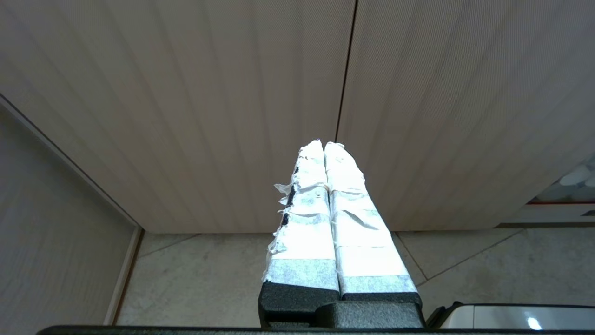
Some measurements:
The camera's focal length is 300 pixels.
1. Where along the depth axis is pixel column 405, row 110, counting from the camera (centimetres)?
39.2 cm.
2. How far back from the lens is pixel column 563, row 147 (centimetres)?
45.8 cm.
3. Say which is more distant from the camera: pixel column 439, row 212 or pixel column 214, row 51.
Pixel column 439, row 212.
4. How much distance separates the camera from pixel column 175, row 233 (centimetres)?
71.3 cm.
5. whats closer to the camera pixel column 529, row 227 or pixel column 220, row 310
Pixel column 220, row 310.
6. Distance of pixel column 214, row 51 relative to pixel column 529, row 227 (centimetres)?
86.7 cm.
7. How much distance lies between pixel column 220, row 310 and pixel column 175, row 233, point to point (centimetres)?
20.3 cm.
